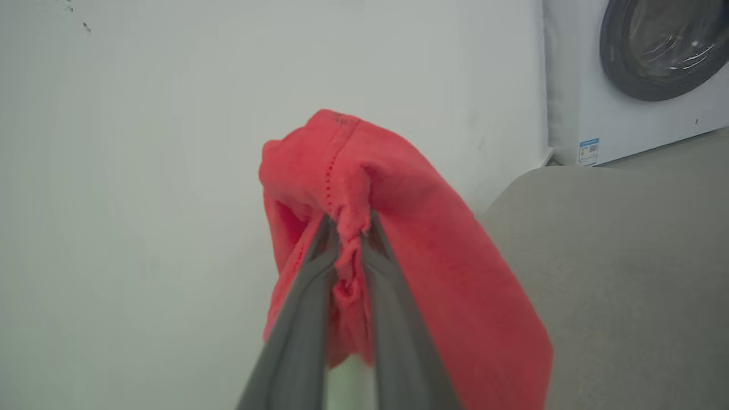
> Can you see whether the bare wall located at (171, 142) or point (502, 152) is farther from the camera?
Point (502, 152), by depth.
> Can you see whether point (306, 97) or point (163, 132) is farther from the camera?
Point (306, 97), by depth.
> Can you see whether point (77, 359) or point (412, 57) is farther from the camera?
Point (412, 57), by depth.
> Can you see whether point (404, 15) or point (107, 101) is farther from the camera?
Point (404, 15), by depth.
